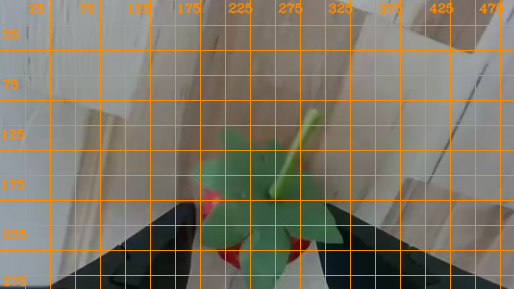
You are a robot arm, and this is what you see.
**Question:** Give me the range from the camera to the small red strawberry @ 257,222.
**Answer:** About 3.4 inches from the camera.

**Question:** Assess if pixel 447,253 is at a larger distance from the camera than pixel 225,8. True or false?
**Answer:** True

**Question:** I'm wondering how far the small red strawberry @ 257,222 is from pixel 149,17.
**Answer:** About 2.4 inches.

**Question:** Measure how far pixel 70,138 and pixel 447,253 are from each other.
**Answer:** I'd say 5.3 inches.

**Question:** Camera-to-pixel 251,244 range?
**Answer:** The depth is 3.3 inches.

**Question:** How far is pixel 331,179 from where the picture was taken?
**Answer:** Maybe 4.4 inches.

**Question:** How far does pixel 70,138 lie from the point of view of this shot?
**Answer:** Maybe 3.7 inches.

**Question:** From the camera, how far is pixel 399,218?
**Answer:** It's 4.7 inches away.

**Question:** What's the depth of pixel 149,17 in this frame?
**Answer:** Somewhere near 3.5 inches.

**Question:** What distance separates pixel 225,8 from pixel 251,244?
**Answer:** Somewhere around 2.4 inches.

